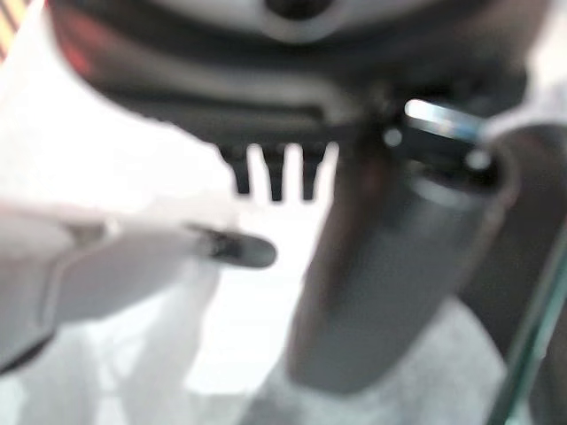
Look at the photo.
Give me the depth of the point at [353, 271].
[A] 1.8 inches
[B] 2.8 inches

B

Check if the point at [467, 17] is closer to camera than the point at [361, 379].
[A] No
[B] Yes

B

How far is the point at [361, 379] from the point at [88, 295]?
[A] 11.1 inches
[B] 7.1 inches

B

